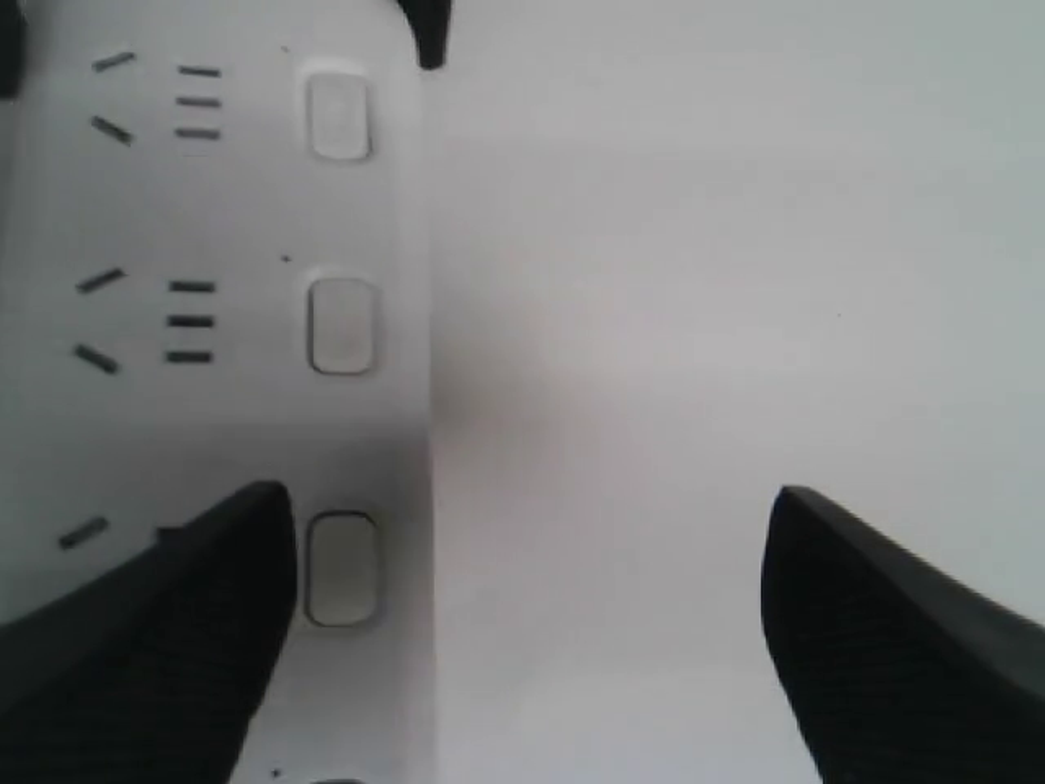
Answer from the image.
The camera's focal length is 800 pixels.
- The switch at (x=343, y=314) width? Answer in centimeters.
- roughly 1.1 centimeters
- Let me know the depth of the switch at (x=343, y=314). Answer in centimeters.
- roughly 14.6 centimeters
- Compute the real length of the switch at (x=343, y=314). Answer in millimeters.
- roughly 18 millimeters
